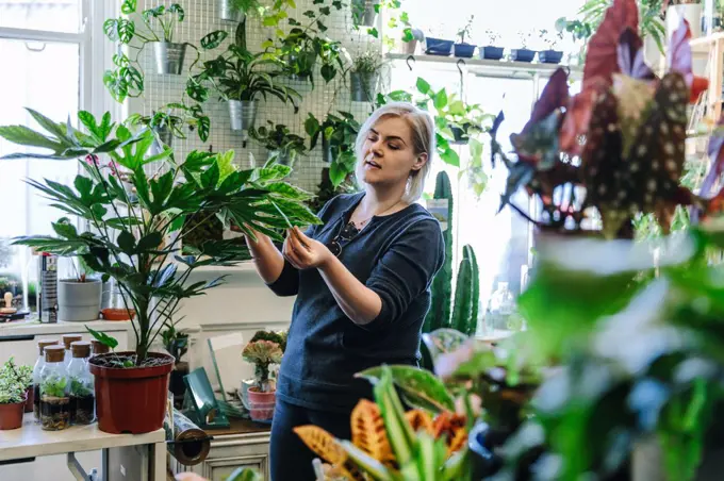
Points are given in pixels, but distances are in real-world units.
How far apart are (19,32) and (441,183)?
2240mm

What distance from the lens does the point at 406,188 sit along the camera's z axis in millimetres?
2547

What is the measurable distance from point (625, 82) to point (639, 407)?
0.89 ft

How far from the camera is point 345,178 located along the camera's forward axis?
400 cm

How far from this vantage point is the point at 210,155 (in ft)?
6.73

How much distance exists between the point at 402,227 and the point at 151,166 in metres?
1.87

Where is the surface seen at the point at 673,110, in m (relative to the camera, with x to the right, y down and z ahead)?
(0.23, -0.10, 0.60)

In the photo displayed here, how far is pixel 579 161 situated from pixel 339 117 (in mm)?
3431

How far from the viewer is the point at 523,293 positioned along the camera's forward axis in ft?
1.44

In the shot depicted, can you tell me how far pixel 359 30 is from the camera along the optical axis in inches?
160

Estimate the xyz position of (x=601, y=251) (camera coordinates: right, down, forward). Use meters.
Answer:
(0.13, 0.01, 0.44)

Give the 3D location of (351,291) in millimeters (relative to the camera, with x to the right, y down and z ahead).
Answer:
(-27, 134, 2121)

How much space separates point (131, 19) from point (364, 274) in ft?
6.76

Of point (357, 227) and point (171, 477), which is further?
point (171, 477)

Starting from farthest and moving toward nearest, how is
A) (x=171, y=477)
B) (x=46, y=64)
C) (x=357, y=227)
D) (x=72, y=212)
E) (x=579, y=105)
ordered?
1. (x=46, y=64)
2. (x=171, y=477)
3. (x=357, y=227)
4. (x=72, y=212)
5. (x=579, y=105)

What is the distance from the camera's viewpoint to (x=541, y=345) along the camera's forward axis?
0.42 m

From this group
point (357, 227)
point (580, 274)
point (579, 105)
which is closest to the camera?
point (580, 274)

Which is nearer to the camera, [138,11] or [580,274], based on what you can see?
[580,274]

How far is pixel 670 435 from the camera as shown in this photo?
0.43 metres

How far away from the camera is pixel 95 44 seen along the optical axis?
411 centimetres

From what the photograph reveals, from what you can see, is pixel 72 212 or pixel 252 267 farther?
pixel 252 267

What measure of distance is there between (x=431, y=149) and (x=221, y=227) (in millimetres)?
1542

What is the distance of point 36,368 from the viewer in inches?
90.3
